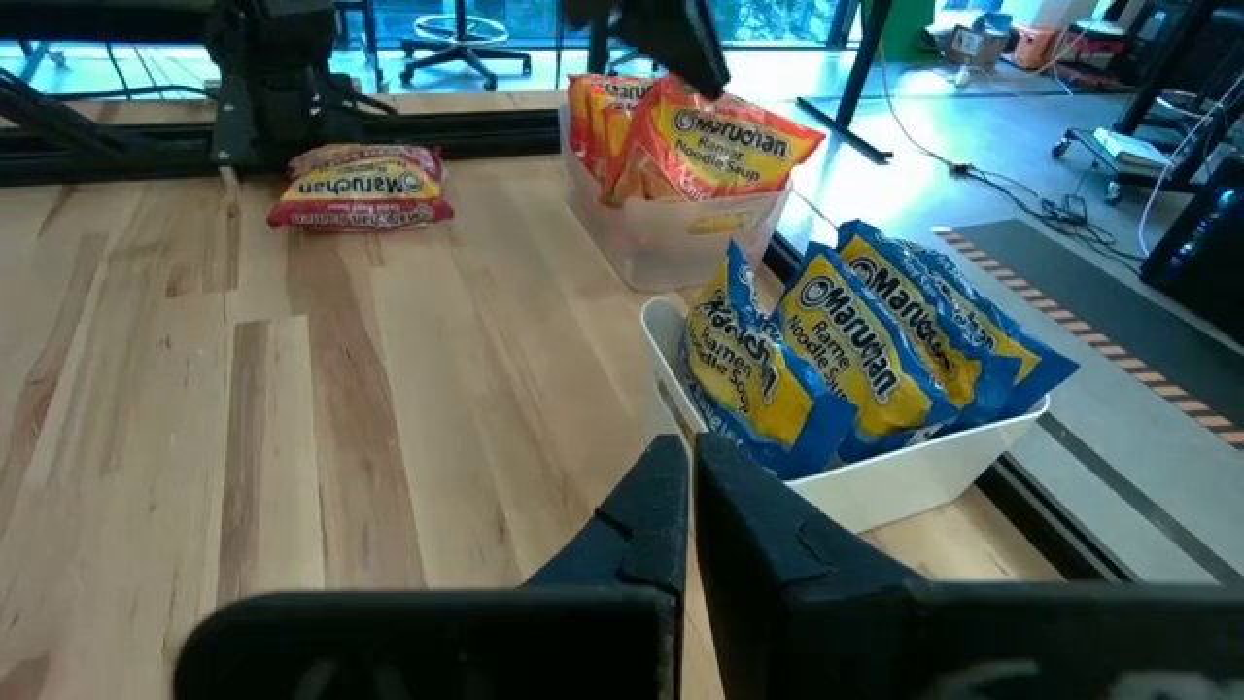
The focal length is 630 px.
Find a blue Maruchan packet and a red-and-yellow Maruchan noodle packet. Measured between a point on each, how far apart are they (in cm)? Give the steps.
Blue Maruchan packet: pixel (766, 405), depth ≈ 28.2 cm
Red-and-yellow Maruchan noodle packet: pixel (364, 187), depth ≈ 49.9 cm
Gap across the image ≈ 31.4 cm
Depth gap = 49.9 − 28.2 = 21.7 cm
Total distance = √(gap across the image² + depth gap²) = √(31.4² + 21.7²) = 38.2 cm
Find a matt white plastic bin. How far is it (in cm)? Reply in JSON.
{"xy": [897, 485], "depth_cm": 31.5}
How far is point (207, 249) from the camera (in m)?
0.473
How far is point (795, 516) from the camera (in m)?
0.074
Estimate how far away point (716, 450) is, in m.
0.098
